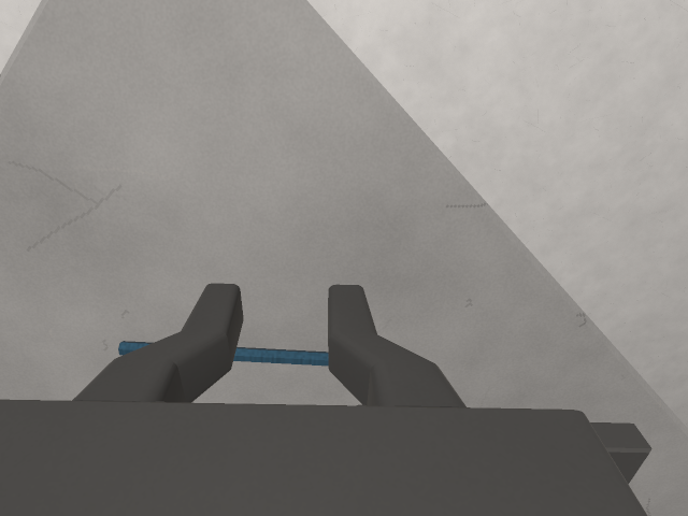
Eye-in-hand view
lens-to-pixel [343, 91] distance (mm) = 105
pixel [447, 227] range from camera (mm) = 125
direct distance pixel [557, 131]–pixel [233, 48] (mm) = 821
